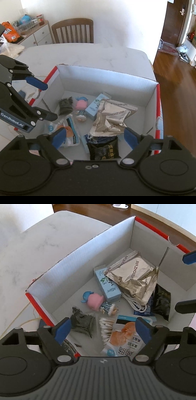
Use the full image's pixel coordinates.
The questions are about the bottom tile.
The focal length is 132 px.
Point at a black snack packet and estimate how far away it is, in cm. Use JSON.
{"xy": [161, 303], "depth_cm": 24.2}
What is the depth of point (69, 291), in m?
0.27
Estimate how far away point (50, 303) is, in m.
0.24
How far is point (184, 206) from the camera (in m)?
0.97
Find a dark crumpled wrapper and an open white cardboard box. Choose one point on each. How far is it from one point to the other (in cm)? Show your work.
Dark crumpled wrapper: pixel (82, 323), depth ≈ 23.6 cm
Open white cardboard box: pixel (86, 244), depth ≈ 21.9 cm
Gap across the image ≈ 14.0 cm
Depth gap = 23.6 − 21.9 = 1.7 cm
Distance = √(gap across the image² + depth gap²) = √(14.0² + 1.7²) = 14.1 cm
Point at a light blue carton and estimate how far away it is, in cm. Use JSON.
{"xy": [106, 285], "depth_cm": 26.2}
